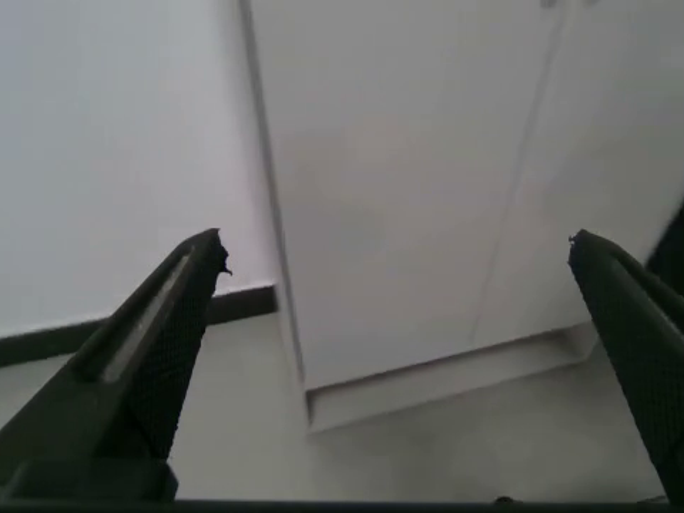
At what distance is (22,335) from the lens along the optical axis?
659mm

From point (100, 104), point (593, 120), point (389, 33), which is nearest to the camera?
point (389, 33)

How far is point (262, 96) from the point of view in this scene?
0.960ft

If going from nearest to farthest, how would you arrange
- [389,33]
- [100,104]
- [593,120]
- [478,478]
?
[389,33]
[593,120]
[100,104]
[478,478]

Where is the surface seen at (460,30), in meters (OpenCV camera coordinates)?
(0.079, -0.151, 0.305)

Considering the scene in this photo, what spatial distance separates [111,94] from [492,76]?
1.293 feet

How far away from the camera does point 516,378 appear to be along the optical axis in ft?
2.311

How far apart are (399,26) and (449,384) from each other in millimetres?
539

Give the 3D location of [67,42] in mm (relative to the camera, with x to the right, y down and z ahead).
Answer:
(-269, -210, 460)

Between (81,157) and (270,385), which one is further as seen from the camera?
(270,385)

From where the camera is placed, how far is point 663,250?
564mm

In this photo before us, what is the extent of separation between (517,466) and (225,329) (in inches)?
19.02

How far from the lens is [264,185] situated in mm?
341

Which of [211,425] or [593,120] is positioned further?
[211,425]

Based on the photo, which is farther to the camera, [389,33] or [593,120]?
[593,120]

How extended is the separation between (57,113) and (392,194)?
1.231 feet

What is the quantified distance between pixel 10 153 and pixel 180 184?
0.175m

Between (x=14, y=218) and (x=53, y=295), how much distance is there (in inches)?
5.04

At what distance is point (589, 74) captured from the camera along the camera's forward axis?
35.6cm

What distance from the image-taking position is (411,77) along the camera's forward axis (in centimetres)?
31.7

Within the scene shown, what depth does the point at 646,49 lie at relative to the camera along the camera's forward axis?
1.161 ft

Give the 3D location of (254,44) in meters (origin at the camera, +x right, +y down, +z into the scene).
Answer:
(-0.051, -0.123, 0.271)

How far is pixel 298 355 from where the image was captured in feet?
1.620
